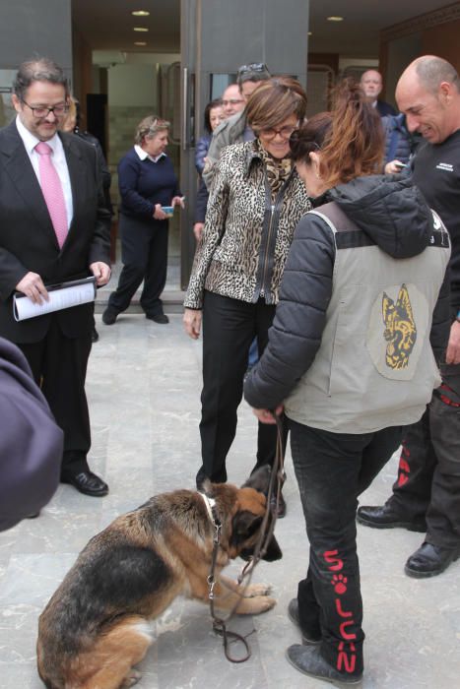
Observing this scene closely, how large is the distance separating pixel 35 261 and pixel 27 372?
2.45m

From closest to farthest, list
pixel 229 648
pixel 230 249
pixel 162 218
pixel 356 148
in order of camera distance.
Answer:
1. pixel 356 148
2. pixel 229 648
3. pixel 230 249
4. pixel 162 218

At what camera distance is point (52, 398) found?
13.4 feet

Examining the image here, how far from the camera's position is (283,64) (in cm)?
764

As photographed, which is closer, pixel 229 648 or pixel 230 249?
pixel 229 648

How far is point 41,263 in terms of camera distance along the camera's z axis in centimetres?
372

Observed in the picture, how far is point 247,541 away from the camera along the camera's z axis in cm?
276

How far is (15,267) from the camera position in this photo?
360 centimetres

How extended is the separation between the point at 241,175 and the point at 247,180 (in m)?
0.04

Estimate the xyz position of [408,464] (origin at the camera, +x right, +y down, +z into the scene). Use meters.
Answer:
(0.89, 0.60, 3.82)

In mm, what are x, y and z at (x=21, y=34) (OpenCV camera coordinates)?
(-1993, -2957, 7324)

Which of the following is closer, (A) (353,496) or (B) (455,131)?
(A) (353,496)

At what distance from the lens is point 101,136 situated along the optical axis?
1371cm

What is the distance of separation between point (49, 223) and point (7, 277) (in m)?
0.32

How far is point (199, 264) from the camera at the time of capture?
371cm

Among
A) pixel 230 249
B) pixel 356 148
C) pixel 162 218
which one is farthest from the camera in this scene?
pixel 162 218

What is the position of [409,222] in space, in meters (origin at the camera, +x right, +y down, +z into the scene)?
(0.53, -0.36, 2.26)

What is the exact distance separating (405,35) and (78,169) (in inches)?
507

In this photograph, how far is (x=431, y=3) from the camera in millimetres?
12664

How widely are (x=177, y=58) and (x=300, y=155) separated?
18257mm

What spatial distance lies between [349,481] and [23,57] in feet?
20.6

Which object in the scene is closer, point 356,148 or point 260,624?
point 356,148

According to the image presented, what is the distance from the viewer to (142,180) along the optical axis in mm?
7234
